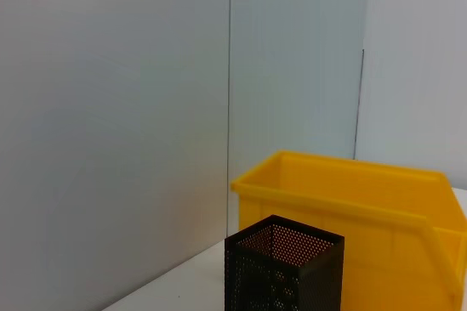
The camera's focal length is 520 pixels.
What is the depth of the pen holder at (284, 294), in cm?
42.7
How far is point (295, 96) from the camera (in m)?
0.766
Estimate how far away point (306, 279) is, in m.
0.390
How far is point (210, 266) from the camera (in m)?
0.610
